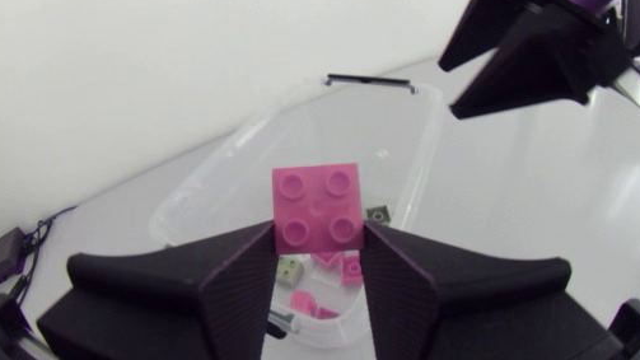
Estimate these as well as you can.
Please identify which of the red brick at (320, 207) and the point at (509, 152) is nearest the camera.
The red brick at (320, 207).
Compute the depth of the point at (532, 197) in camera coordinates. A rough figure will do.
0.36 m.
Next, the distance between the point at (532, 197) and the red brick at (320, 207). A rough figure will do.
0.42 m.
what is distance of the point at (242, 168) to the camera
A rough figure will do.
0.31 m.
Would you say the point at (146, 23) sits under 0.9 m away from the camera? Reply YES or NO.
YES.
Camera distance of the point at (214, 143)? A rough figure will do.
0.61 m.
